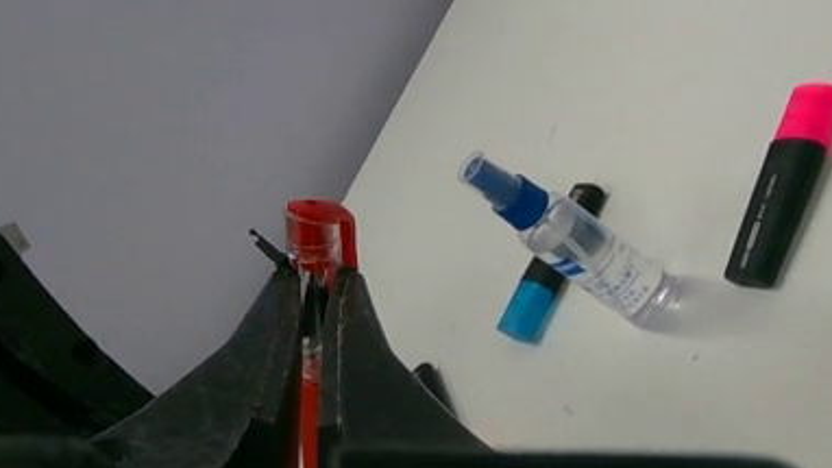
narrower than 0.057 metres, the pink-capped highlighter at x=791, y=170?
yes
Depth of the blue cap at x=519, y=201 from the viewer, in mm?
393 millimetres, roughly.
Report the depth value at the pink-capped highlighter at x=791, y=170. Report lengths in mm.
Close to 392 millimetres.
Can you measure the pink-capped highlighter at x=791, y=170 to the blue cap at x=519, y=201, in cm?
roughly 12.7 centimetres
